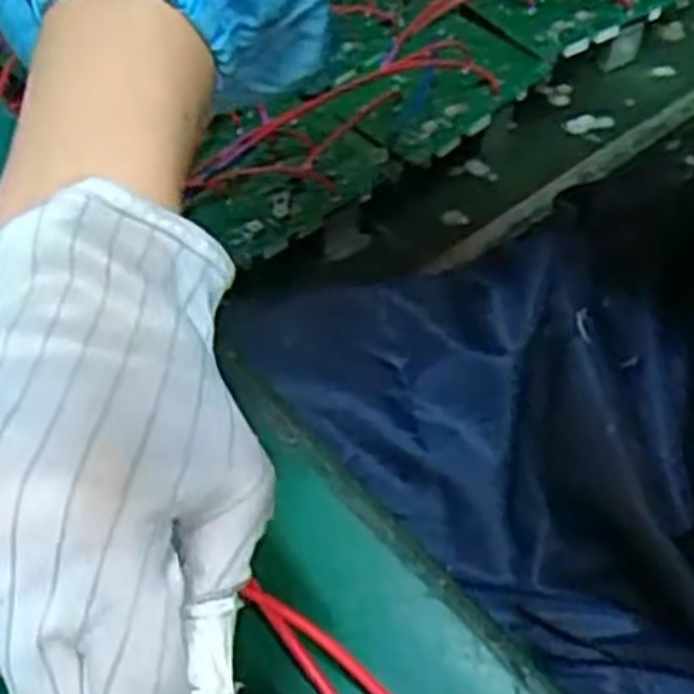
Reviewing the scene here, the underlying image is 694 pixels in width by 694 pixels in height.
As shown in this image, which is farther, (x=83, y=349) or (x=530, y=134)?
(x=530, y=134)

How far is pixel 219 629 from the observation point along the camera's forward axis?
23.6 cm

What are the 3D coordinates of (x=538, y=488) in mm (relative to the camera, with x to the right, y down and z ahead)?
(92, 69, 495)

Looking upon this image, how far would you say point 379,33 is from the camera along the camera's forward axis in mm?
884

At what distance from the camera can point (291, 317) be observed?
49.9 centimetres

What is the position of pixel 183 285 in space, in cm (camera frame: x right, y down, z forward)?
(-4.3, -1.6, 26.9)

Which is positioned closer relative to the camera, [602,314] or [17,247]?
[17,247]

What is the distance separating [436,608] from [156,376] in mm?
138

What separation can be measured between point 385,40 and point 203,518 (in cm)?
71.9

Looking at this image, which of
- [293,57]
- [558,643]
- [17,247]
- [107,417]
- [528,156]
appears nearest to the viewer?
[107,417]

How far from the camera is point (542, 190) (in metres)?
0.806

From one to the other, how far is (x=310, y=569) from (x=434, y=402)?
0.521 feet

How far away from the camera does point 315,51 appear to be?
0.325 m

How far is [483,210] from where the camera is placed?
0.814m

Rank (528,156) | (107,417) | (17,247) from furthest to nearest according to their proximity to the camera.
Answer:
(528,156)
(17,247)
(107,417)

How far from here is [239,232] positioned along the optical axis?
72.6cm

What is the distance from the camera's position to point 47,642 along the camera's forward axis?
0.685 feet

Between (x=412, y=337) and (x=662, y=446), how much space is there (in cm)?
12.3

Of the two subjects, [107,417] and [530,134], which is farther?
[530,134]

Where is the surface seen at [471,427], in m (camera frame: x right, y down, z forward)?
(0.057, 0.037, 0.467)

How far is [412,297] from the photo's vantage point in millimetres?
516

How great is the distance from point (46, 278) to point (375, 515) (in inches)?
5.97

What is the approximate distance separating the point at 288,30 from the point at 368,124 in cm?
46.5
